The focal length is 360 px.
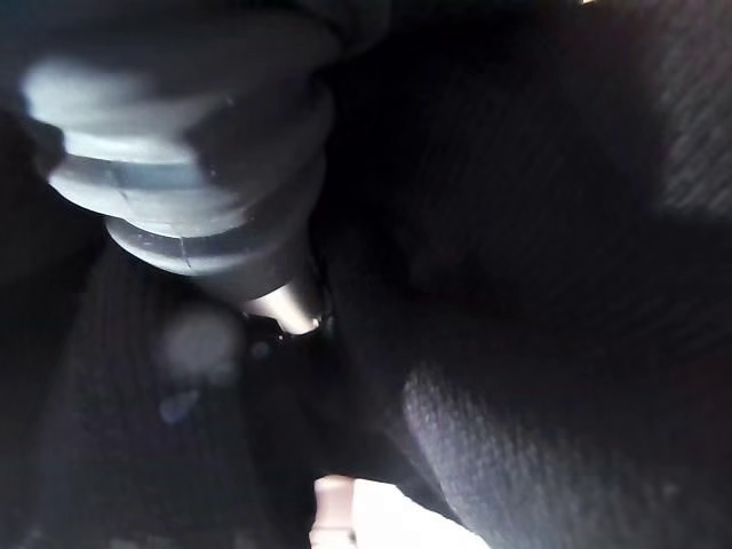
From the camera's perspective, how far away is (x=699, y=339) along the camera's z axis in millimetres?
41

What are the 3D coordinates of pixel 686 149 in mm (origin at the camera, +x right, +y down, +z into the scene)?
(62, -26, 67)

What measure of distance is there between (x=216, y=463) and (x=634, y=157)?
88 mm

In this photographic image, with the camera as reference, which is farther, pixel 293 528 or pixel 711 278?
pixel 293 528

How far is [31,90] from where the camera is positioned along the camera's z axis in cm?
5.3

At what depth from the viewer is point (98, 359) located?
63mm

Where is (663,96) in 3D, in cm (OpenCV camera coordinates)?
(5.4, -3.4, 6.3)

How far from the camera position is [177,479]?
0.063 m

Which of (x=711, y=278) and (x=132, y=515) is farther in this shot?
(x=132, y=515)

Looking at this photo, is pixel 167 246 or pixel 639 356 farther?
pixel 167 246

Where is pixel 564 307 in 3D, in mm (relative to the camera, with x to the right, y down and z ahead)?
(28, 2, 48)

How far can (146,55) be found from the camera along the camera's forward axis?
4.9cm

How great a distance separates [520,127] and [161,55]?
5.6 centimetres

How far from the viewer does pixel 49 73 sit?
0.051 metres

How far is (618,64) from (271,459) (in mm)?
93

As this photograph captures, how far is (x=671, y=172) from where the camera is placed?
0.067 m

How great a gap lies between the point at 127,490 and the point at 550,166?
0.096 m

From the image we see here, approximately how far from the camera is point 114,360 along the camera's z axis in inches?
2.38

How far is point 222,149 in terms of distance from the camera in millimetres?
60

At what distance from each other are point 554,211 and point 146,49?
62mm
